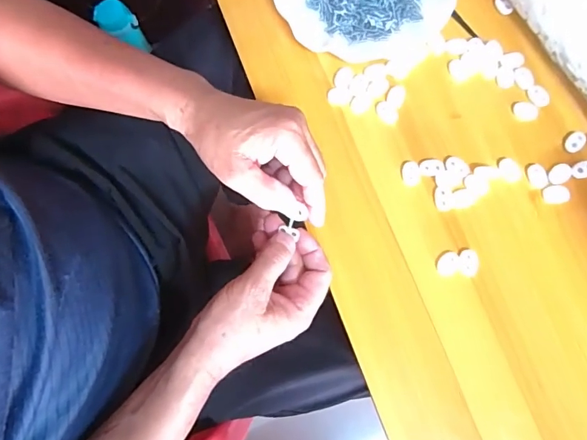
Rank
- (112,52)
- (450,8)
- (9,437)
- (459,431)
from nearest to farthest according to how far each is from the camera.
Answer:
1. (9,437)
2. (112,52)
3. (459,431)
4. (450,8)

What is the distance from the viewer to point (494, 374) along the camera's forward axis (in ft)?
1.254

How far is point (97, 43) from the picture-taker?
33.4 cm

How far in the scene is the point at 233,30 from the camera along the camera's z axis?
0.422m

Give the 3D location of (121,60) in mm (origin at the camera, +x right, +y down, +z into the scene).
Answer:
(-137, -127, 330)

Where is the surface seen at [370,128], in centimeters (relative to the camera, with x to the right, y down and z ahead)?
(7.7, -9.1, 41.6)

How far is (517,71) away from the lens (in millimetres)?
423

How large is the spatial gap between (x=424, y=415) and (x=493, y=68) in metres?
0.339

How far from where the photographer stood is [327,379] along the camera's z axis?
0.422 meters

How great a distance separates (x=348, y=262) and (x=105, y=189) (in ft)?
0.843

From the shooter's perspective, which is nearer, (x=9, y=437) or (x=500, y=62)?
(x=9, y=437)

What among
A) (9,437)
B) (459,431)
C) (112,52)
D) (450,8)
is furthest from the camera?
(450,8)

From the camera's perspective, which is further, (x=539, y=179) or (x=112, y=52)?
(x=539, y=179)

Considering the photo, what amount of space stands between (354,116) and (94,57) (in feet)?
0.780

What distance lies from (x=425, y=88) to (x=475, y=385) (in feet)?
0.925

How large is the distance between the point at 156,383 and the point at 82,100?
245 mm

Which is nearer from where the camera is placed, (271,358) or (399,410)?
(399,410)

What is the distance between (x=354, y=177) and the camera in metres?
0.412

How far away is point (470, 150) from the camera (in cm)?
41.1

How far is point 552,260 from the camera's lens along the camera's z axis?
15.60 inches

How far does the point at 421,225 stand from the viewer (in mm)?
400

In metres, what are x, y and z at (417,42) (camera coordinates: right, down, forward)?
(0.126, -0.180, 0.422)

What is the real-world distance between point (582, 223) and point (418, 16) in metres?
0.255
